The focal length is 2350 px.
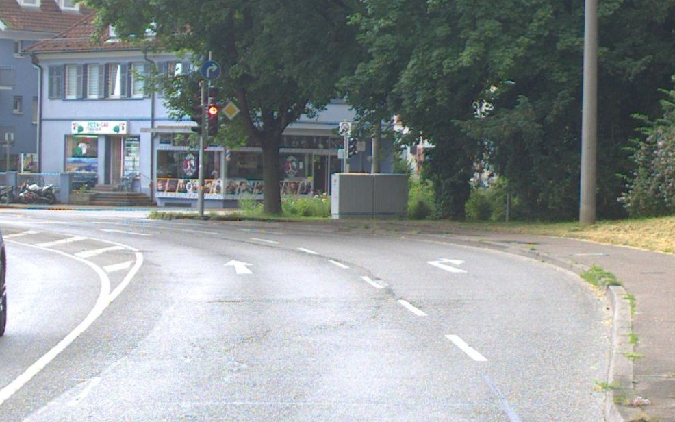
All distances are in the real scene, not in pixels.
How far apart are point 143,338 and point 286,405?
655 centimetres

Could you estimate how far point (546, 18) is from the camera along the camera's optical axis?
5115 cm

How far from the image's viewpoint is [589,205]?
53.4 meters

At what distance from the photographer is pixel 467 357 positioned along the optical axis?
63.5 ft

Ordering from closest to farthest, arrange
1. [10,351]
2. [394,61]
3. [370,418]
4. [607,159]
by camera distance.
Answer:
[370,418] → [10,351] → [607,159] → [394,61]

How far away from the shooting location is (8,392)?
16294 mm

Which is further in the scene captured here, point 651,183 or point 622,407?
point 651,183

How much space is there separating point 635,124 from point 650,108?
4.07 metres

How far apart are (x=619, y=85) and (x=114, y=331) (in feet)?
105

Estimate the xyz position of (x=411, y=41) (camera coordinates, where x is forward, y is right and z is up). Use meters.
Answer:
(53.65, 1.68, 3.85)

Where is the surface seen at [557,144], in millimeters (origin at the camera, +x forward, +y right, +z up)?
(51932, 4862, 1450)

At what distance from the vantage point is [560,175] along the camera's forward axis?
5259 cm

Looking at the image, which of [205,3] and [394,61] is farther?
[205,3]

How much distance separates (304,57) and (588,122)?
1037 cm

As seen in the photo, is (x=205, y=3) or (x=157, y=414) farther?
(x=205, y=3)

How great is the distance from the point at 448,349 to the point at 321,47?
41.0m

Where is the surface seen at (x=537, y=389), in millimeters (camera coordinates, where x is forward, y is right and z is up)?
(16647, 1419, -1256)

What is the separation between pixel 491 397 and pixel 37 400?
10.1ft

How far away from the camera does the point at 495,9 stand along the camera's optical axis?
51217 mm

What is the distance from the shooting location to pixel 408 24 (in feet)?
170

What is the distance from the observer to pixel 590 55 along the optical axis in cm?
5148

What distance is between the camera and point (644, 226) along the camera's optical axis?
45.4 metres

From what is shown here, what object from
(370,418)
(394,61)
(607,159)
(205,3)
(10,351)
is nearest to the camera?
(370,418)
